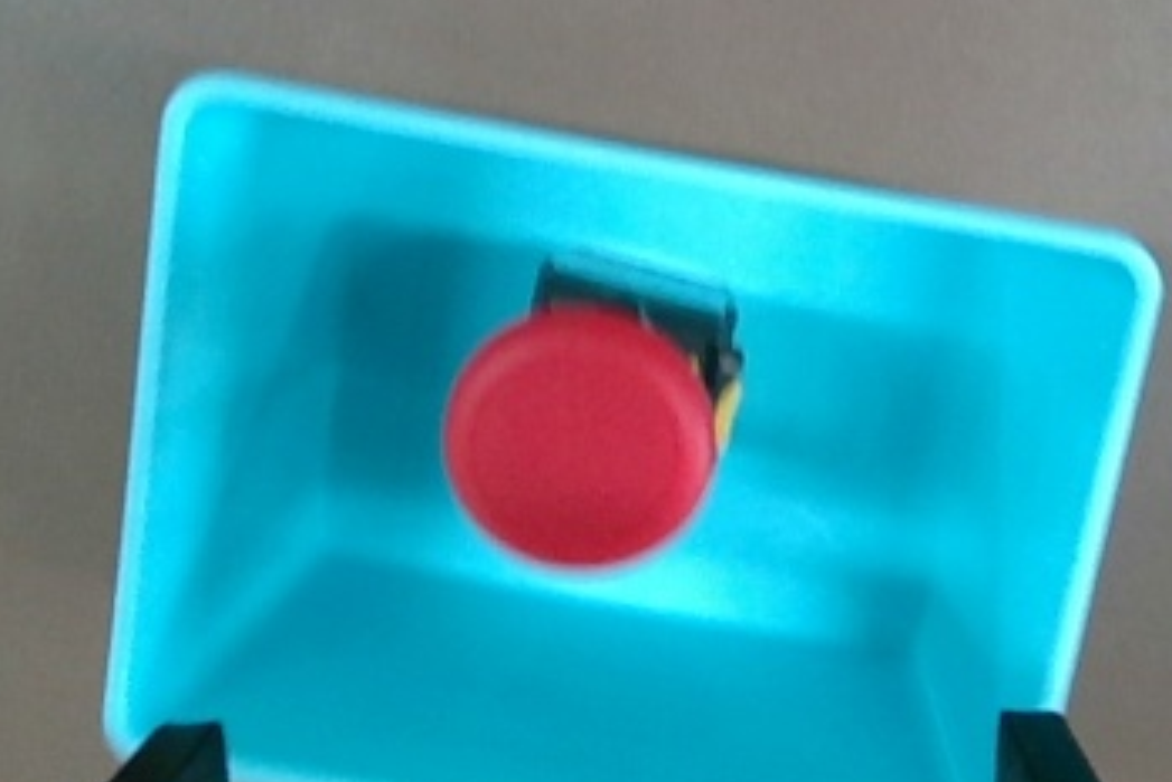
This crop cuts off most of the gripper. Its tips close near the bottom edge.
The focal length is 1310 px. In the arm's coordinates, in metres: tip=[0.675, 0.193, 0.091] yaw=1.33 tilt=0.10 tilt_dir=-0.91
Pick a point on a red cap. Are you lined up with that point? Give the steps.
Red cap: at (582, 437)
Going straight down, the gripper lands at: (680, 486)
Gap right in the picture ≈ -0.007 m
Gap up in the picture ≈ 0.034 m
Picture right, in the arm's axes = (cos(yaw), sin(yaw)) = (cos(1.33), sin(1.33)) = (0.238, 0.971)
Picture up, in the arm's axes = (-sin(yaw), cos(yaw)) = (-0.971, 0.238)
Move = gap right × picture right + gap up × picture up = -0.007 × (0.238, 0.971) + 0.034 × (-0.971, 0.238) = (-0.035, 0.001) m
Goal = tip + move = (0.675, 0.193) + (-0.035, 0.001) = (0.640, 0.194) m
Distance to move = √((-0.035)² + 0.001²) = 0.035 m
Lined up (within 0.02 m)? 0.035 ≥ 0.02, so no
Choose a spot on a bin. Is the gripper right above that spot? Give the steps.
Bin: at (626, 729)
Going straight down, the gripper lands at: (680, 486)
Gap right in the picture ≈ -0.008 m
Gap up in the picture ≈ -0.032 m
Picture right, in the arm's axes = (cos(yaw), sin(yaw)) = (cos(1.33), sin(1.33)) = (0.238, 0.971)
Picture up, in the arm's axes = (-sin(yaw), cos(yaw)) = (-0.971, 0.238)
Move = gap right × picture right + gap up × picture up = -0.008 × (0.238, 0.971) + (-0.032) × (-0.971, 0.238) = (0.029, -0.015) m
Goal = tip + move = (0.675, 0.193) + (0.029, -0.015) = (0.704, 0.178) m
Distance to move = √(0.029² + (-0.015)²) = 0.033 m
Lined up (within 0.02 m)? 0.033 ≥ 0.02, so no
